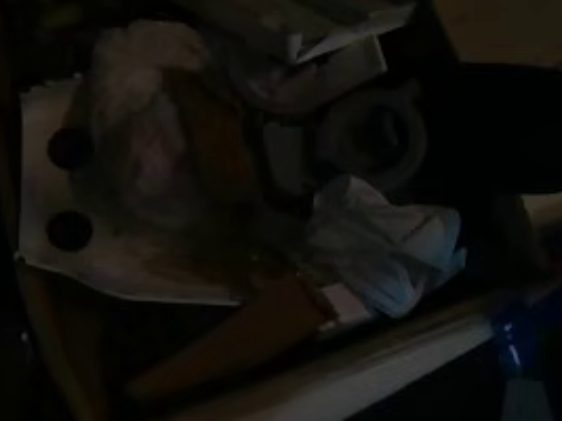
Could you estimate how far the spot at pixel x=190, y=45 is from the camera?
Looks like 21.7 inches.
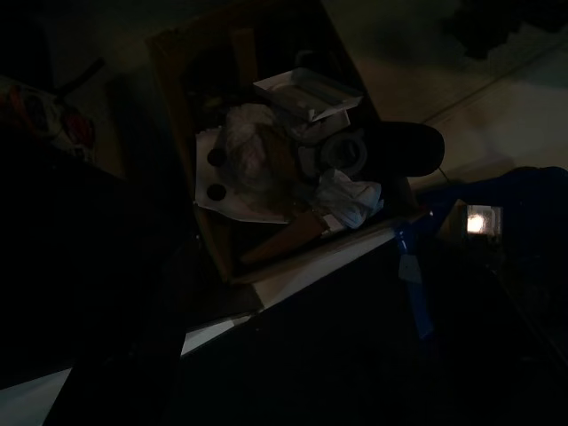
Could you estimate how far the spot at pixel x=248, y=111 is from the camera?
Looks like 20.7 inches.
